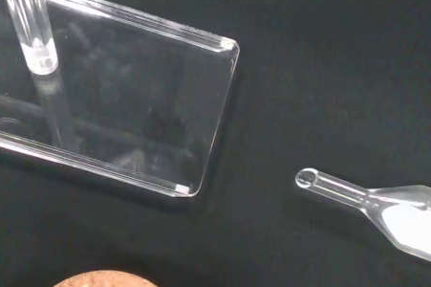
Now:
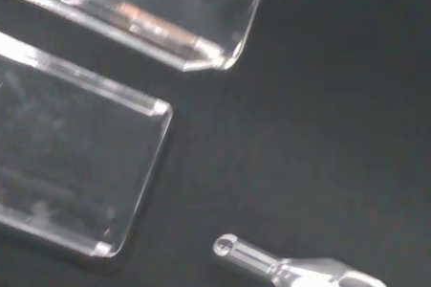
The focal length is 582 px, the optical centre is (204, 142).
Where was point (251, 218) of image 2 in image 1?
[332, 149]
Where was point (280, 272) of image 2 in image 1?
[368, 201]
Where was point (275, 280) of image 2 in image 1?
[364, 210]
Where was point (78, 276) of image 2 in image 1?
[161, 219]
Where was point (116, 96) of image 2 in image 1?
[180, 37]
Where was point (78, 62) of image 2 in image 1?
[138, 7]
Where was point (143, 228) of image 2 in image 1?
[221, 167]
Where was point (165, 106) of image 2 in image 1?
[232, 43]
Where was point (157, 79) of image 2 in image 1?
[221, 14]
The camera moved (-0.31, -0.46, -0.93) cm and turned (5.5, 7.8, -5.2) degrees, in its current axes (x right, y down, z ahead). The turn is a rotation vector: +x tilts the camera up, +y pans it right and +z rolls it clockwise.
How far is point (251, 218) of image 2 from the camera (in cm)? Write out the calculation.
Same point in image 1: (332, 149)
Lens distortion: small
Without the rotation = (332, 149) rotated by (-5.5, -7.8, 5.2) degrees = (248, 212)
Disparity in y = 212 - 218 = -6 px, too small to triangulate
Depth by eye ≈ 33.8 cm
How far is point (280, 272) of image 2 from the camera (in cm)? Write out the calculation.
Same point in image 1: (368, 201)
Lens distortion: small
Without the rotation = (368, 201) rotated by (-5.5, -7.8, 5.2) degrees = (279, 267)
Disparity in y = 267 - 272 = -5 px, too small to triangulate
Depth by eye ≈ 32.7 cm
